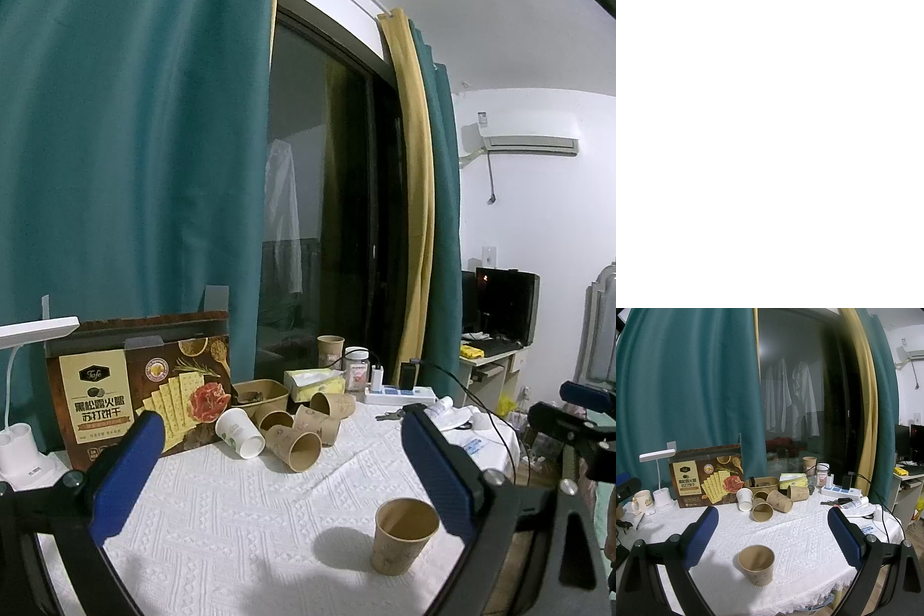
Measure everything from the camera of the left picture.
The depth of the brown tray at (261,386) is 73 cm.
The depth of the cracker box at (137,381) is 43 cm.
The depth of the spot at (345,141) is 138 cm.
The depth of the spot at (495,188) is 188 cm.
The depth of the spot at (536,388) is 168 cm.
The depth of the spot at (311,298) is 153 cm.
